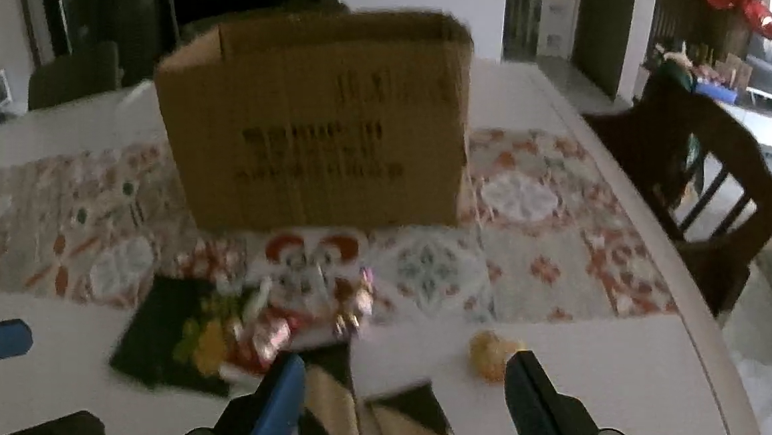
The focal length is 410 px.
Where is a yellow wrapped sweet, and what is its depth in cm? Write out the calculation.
Position in the image: (490, 355)
Edges: (475, 376), (503, 337)
Apparent size = √((503 − 475)² + (376 − 337)²) = 48 px
Real size ≈ 2.9 cm
Depth = focal length × real size / apparent size = 410 × 2.9 / 48 = 24.8 cm
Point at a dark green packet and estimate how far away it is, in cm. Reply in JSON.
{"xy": [179, 342], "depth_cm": 24.1}
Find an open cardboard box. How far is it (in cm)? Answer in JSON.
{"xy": [319, 121], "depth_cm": 27.5}
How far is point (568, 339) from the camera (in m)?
0.259
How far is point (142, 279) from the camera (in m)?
0.297
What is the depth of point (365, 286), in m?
0.273
